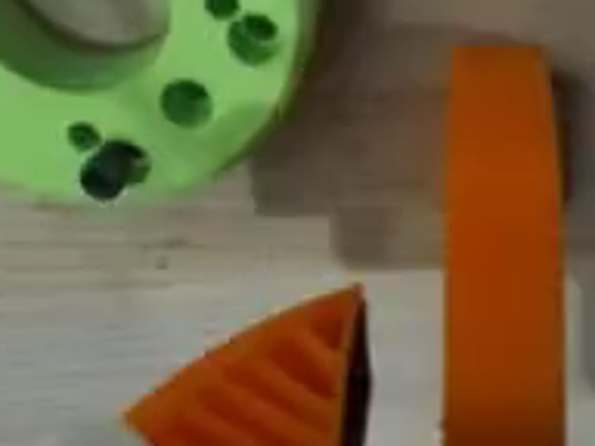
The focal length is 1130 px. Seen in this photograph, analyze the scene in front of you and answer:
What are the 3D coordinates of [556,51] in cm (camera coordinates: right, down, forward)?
(5.2, -3.5, 22.5)

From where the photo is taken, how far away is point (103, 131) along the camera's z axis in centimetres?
22.5

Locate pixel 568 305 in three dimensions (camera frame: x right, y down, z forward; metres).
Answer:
(0.063, 0.019, 0.257)

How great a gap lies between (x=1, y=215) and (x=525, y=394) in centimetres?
13.9

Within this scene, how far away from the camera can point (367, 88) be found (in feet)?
0.770

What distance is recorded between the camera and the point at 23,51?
227 millimetres

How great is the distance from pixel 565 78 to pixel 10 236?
0.129 meters

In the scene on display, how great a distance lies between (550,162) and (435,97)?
0.185 ft

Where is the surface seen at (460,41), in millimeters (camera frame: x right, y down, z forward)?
(33, -36, 226)

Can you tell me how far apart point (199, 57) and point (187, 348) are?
88 millimetres

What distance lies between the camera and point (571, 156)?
23.6 cm

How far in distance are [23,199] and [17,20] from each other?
0.151ft

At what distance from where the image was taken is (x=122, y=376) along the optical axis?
0.936 ft

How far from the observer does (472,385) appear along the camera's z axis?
0.172 metres

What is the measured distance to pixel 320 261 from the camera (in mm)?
259

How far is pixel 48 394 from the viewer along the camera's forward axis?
291 millimetres

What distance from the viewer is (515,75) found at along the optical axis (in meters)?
0.208
